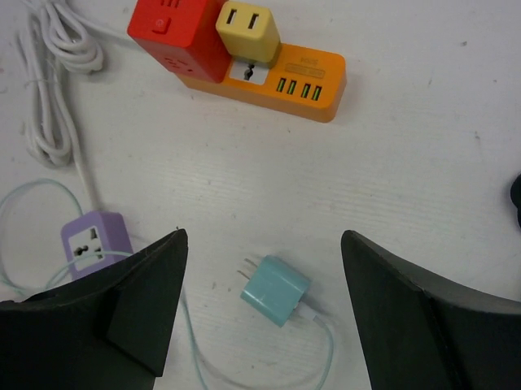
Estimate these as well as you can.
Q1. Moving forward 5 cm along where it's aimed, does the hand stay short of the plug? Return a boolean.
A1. False

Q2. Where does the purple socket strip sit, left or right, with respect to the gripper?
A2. Left

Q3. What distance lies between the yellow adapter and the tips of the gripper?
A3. 16.5 cm

